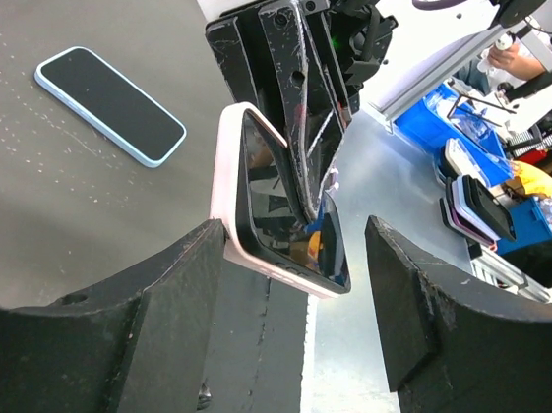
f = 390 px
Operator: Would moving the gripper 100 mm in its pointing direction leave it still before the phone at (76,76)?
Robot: yes
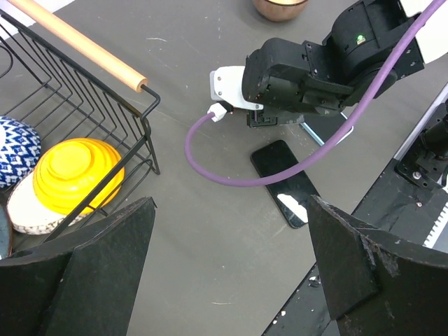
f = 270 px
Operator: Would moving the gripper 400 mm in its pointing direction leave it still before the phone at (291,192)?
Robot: no
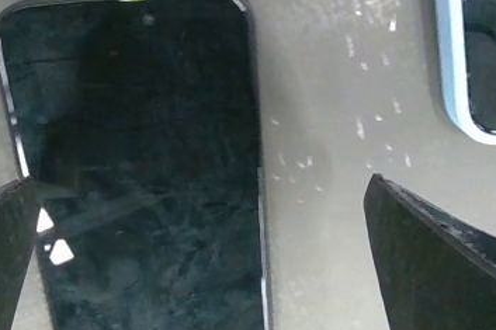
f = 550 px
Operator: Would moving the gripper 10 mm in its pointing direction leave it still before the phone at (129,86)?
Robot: yes
